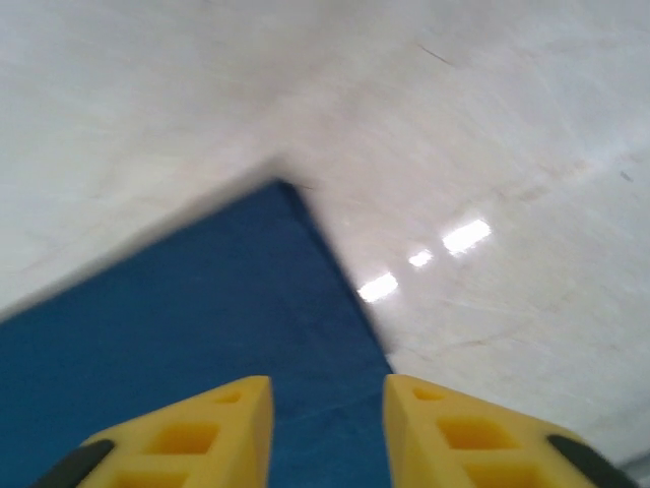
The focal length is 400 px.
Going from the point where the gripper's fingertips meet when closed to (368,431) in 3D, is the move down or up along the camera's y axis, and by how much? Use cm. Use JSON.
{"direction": "down", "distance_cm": 6.2}

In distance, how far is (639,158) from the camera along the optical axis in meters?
0.160

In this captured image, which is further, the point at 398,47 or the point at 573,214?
the point at 573,214

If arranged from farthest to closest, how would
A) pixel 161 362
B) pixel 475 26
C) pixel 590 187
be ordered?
pixel 161 362 > pixel 590 187 > pixel 475 26

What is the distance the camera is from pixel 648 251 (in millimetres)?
175

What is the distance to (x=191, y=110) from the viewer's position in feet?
0.499

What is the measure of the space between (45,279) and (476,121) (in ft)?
0.643

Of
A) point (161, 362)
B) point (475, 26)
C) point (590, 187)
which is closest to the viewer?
point (475, 26)

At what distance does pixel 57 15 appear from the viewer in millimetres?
140

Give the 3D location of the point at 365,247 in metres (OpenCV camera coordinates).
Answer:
(0.019, 0.001, 0.173)

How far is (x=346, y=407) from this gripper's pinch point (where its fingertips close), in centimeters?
11.8

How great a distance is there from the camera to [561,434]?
63 millimetres

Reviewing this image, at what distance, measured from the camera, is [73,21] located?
141 mm

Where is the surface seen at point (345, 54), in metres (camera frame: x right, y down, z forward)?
(0.009, -0.070, 0.146)

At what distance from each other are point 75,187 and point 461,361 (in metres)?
0.191

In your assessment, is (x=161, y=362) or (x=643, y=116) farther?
(x=161, y=362)

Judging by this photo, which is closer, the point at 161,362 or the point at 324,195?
the point at 324,195

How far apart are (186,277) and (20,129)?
8.5cm

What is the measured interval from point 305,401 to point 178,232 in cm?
10.3

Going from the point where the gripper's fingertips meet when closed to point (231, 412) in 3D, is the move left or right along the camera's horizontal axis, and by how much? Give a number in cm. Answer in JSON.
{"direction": "left", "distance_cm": 1.8}

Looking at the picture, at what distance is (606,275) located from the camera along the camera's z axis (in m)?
0.179

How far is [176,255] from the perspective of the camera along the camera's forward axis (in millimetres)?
172

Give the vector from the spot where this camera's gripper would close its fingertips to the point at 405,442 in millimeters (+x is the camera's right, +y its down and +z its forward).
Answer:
(14, 0, -23)

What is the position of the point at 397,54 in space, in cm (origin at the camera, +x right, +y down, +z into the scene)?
(2.8, -7.0, 14.6)

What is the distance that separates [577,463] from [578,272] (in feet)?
0.485

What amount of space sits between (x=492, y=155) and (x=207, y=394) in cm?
13.8

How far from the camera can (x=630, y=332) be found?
7.49 inches
